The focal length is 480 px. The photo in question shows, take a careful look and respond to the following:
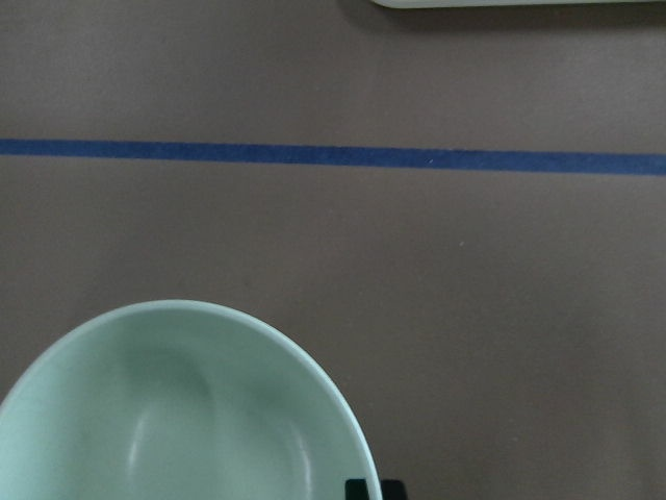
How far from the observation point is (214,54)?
0.831 ft

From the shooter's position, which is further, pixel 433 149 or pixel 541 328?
pixel 433 149

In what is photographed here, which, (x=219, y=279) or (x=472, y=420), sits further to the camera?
(x=219, y=279)

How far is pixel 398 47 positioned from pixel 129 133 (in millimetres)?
146

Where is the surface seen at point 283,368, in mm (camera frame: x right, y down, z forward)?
(-20, 47, 187)

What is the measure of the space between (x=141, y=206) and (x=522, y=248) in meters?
0.186

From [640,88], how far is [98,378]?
257 mm

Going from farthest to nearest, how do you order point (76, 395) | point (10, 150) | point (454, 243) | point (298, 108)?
point (10, 150) → point (298, 108) → point (454, 243) → point (76, 395)

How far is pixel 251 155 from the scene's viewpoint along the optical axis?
239 mm

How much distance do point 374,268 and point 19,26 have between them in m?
0.257

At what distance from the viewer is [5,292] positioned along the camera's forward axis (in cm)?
25.4

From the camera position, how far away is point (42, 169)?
0.862 ft

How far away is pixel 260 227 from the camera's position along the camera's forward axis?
23.2 cm

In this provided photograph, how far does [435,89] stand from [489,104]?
0.085 feet

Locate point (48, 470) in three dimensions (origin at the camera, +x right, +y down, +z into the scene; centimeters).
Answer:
(-10.8, 8.4, 18.1)

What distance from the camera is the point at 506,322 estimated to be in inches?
8.04

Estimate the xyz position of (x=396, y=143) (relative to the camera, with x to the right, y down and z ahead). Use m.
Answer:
(0.029, -0.049, 0.226)

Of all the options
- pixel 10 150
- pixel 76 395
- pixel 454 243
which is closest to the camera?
pixel 76 395

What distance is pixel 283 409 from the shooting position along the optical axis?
195 millimetres

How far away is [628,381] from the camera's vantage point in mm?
192

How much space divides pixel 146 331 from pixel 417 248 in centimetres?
11.8

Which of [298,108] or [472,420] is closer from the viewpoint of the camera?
[472,420]

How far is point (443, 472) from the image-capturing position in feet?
0.653
